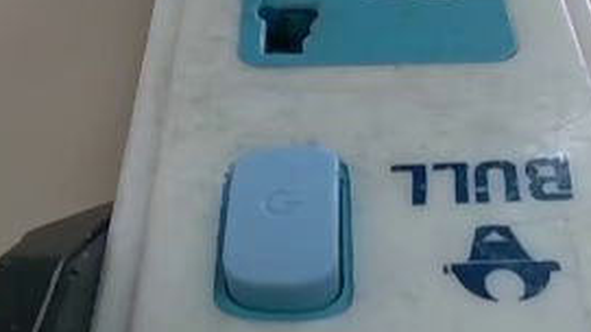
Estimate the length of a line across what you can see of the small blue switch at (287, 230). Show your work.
True size ≈ 1.2 cm
Opposite edges: (221, 230), (347, 230)
Apparent size = 347 - 221 = 126 px
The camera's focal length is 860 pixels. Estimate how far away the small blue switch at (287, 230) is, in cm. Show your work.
Distance = focal length * true size / apparent size = 860 * 1.2 / 126 = 8.2 cm
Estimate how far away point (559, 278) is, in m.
0.080
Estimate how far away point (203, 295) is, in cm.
8.0
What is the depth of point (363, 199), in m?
0.088
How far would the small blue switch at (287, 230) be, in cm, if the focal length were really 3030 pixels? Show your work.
Distance = focal length * true size / apparent size = 3030 * 1.2 / 126 = 28.9 cm
